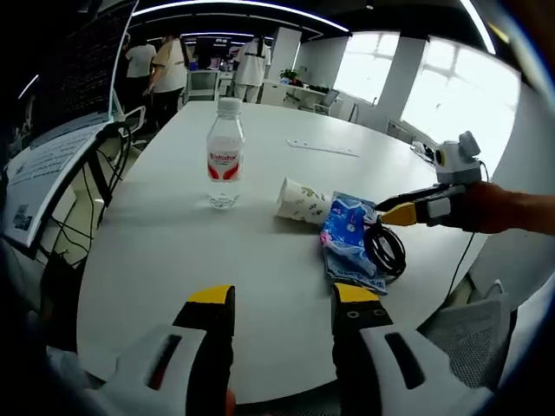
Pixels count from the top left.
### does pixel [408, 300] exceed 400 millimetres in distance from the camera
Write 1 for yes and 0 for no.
0

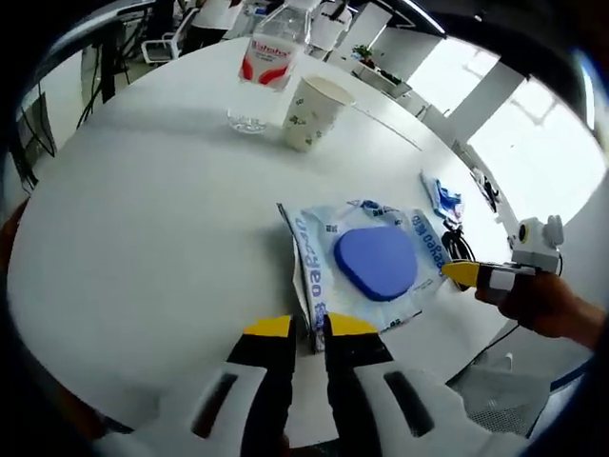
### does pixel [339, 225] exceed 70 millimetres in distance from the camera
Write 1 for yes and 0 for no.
1

